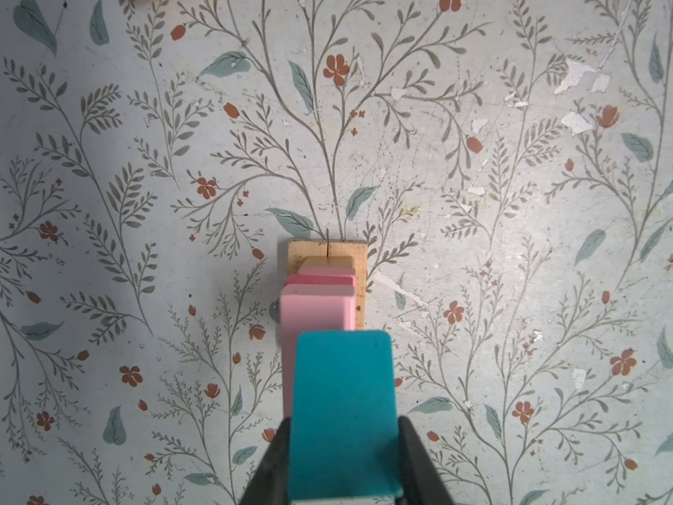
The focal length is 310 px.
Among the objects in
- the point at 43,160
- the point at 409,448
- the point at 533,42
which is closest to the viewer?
the point at 409,448

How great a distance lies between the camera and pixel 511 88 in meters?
0.18

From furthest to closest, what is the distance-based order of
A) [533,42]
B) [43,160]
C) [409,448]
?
[43,160], [533,42], [409,448]

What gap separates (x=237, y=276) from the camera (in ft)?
0.69

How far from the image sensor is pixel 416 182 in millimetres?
195

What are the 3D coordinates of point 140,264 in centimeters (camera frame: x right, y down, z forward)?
(-13.4, 0.8, 21.4)

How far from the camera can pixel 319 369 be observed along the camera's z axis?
0.295ft

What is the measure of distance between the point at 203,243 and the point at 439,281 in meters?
0.16

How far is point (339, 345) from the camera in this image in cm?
9.4

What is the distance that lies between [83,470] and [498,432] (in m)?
0.32

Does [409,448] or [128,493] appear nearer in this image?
[409,448]

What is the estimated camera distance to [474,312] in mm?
207

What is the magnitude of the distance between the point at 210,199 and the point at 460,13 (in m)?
0.18

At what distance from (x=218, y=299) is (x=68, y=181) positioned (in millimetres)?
120

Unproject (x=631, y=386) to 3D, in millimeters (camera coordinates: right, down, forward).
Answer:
(209, 88, 209)

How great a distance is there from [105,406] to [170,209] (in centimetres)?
15.3

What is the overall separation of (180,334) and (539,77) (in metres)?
0.28

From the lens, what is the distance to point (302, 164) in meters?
0.20

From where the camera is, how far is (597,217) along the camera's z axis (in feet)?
0.63

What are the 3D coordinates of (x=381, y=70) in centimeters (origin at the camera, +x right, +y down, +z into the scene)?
(2.7, -10.2, 18.6)

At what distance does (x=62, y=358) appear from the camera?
229 mm

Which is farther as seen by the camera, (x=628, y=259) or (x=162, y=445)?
(x=162, y=445)

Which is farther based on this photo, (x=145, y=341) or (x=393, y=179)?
(x=145, y=341)
